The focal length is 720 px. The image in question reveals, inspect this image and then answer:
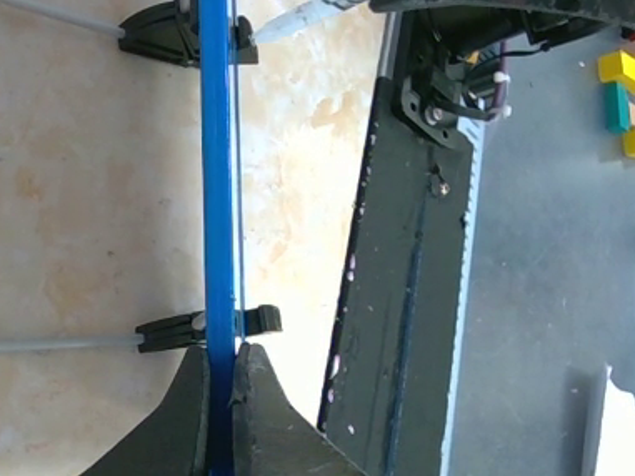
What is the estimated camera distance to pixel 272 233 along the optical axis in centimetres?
40.9

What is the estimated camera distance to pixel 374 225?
48.0cm

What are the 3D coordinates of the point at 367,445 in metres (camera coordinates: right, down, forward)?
(0.030, 0.127, 0.442)

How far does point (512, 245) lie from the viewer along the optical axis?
24.24 inches

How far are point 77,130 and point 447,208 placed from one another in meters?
0.31

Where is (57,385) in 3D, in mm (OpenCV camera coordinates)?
(-111, 63, 294)

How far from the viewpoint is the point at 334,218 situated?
453 millimetres

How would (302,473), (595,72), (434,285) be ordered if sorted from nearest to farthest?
(302,473) < (434,285) < (595,72)

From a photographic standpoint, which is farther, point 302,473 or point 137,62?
point 137,62

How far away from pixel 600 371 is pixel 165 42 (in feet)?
1.79

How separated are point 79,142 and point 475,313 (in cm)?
34.2

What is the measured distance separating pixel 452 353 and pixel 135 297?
269 millimetres

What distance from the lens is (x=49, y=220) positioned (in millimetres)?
303

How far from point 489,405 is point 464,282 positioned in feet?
0.31

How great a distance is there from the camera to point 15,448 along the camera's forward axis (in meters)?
0.28

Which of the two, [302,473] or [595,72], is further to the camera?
[595,72]

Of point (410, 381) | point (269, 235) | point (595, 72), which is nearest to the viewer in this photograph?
point (269, 235)

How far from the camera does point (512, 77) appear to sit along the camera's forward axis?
0.66 m

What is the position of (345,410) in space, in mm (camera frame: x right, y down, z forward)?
(16, 104, 433)

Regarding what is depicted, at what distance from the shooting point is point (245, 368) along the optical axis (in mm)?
127

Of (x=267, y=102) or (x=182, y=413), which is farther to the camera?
(x=267, y=102)

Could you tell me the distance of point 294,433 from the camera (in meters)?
0.10
